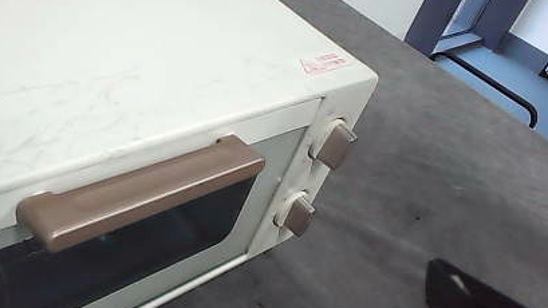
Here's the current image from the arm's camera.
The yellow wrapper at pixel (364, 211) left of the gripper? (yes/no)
I'd need a view that shows the yellow wrapper, and this one doesn't.
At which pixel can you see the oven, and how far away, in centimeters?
(47, 95), 31.2 cm
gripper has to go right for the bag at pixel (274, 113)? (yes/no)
I can't find the bag in this picture.
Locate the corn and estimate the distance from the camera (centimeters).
I don't see the corn anywhere in the frame.
